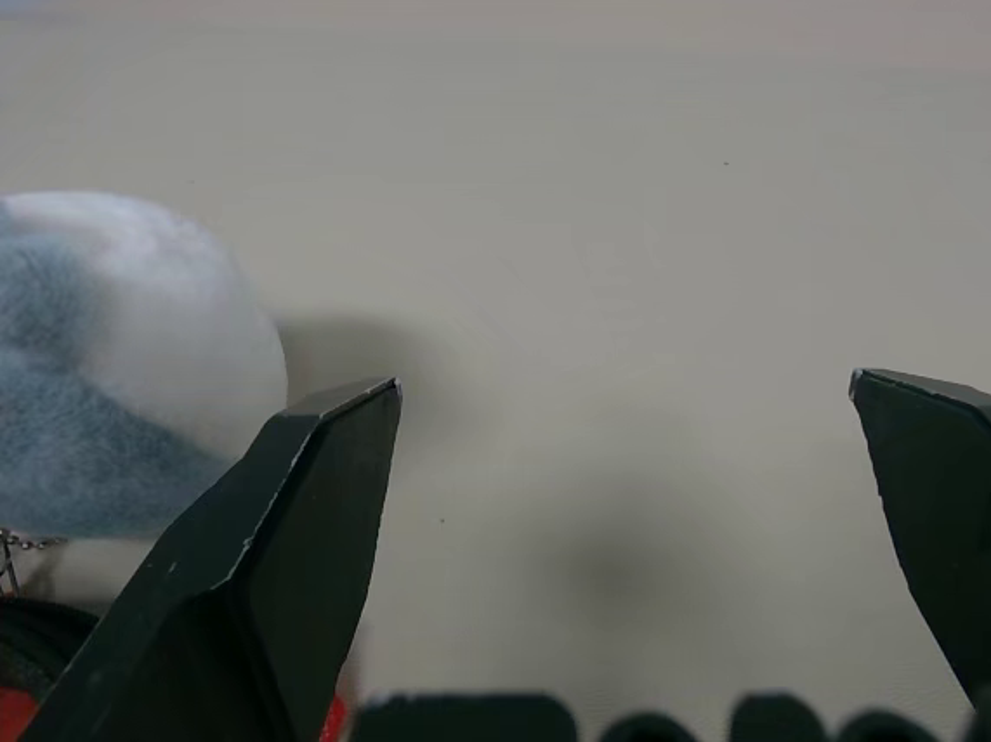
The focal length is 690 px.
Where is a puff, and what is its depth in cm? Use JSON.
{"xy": [105, 361], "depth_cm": 11.6}
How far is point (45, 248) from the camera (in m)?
0.109
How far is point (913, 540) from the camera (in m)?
0.085
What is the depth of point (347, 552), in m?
0.079
